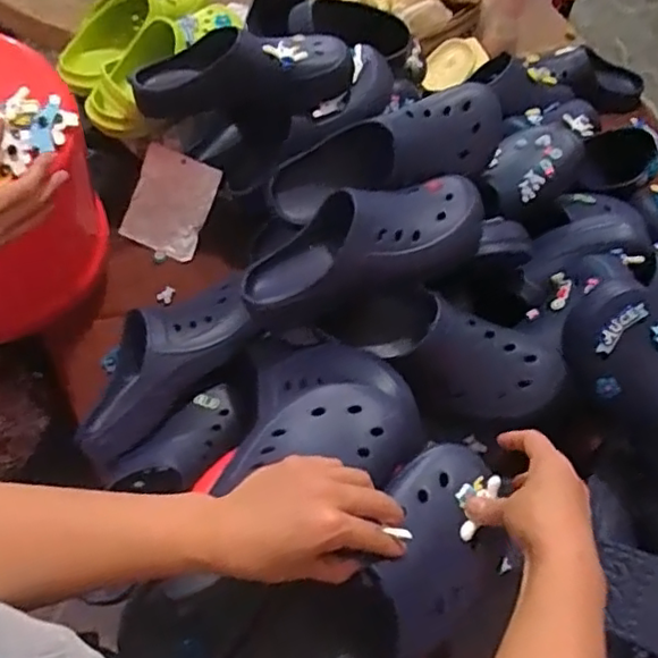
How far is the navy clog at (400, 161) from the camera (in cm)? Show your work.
Endpoints: (268, 199), (501, 118)
Actual span ≈ 30.3 cm
Span in the image = √((501 - 268)² + (199 - 118)²) = 247 px
Focal length ≈ 680 px
Distance from the camera = focal length · actual span / span in the image = 680 · 30.3 / 247 = 83.4 cm
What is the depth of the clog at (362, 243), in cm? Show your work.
Endpoints: (241, 292), (482, 205)
Actual span ≈ 29.0 cm
Span in the image = √((482 - 241)² + (292 - 205)²) = 256 px
Distance from the camera = focal length · actual span / span in the image = 680 · 29.0 / 256 = 77.0 cm
